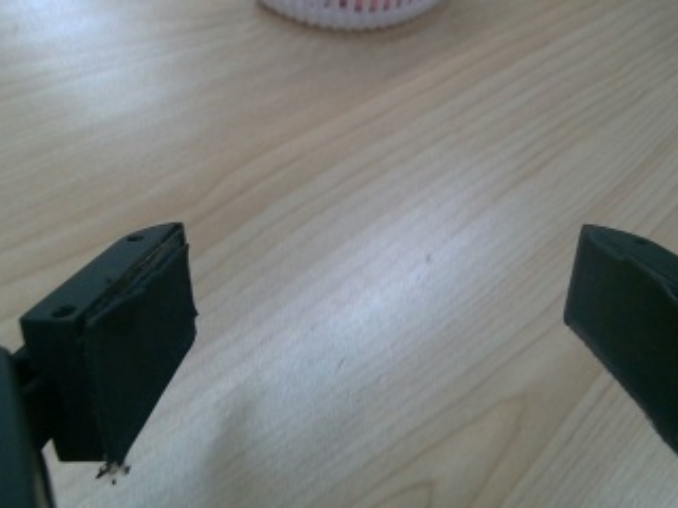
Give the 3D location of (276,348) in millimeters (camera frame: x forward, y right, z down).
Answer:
(143, -19, 29)

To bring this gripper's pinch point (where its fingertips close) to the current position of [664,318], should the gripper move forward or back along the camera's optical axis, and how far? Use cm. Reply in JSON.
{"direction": "back", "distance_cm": 3.9}

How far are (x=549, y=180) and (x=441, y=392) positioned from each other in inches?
4.13

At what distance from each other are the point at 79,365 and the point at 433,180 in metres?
0.147

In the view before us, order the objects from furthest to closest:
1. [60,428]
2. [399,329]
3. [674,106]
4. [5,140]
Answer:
[674,106] > [5,140] > [399,329] > [60,428]

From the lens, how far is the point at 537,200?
183 mm

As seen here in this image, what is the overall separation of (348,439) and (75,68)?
19.5 centimetres

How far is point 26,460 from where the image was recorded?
1.96 inches

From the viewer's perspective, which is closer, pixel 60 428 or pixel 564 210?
pixel 60 428

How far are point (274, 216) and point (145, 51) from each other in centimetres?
11.4

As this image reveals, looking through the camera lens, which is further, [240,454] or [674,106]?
[674,106]

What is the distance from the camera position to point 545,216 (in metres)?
0.178

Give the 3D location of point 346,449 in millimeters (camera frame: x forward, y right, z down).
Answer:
(129, 2, 55)

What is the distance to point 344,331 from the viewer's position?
148 millimetres

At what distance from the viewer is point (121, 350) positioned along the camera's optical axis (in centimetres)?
7.4

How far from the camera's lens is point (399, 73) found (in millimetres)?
220

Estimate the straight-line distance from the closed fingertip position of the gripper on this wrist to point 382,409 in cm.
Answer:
5.0

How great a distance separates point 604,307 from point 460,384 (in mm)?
63

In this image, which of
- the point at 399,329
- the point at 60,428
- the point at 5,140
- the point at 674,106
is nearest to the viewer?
the point at 60,428

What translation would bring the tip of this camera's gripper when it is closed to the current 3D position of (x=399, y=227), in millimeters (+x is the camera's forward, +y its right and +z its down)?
(60, 10, -12)

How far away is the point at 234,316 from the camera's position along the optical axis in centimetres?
14.8

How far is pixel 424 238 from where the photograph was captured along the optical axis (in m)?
0.169

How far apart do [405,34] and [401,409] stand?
191mm

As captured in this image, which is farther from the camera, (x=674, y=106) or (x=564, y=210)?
(x=674, y=106)

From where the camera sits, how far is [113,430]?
0.072 metres

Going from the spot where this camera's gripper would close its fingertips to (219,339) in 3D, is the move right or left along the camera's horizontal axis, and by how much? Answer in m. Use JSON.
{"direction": "left", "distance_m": 0.050}

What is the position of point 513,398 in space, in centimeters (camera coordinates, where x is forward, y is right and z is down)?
(13.9, 5.4, 4.4)
